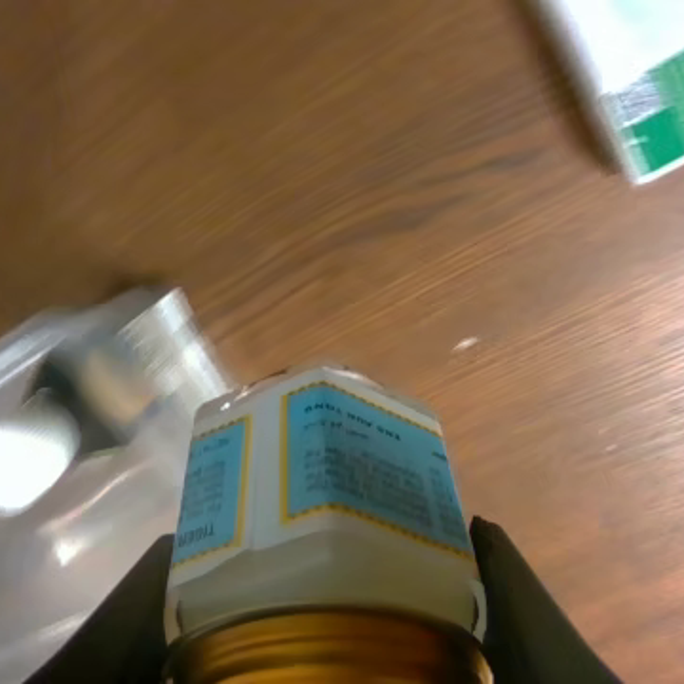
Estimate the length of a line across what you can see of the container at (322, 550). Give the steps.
Physical size: about 3.9 cm
Opposite edges: (180, 526), (463, 518)
Size in pixels = sqrt((463 - 180)^2 + (526 - 518)^2) = 283 px
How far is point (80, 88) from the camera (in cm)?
28.2
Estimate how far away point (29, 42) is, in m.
0.28
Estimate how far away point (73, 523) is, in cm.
37.2
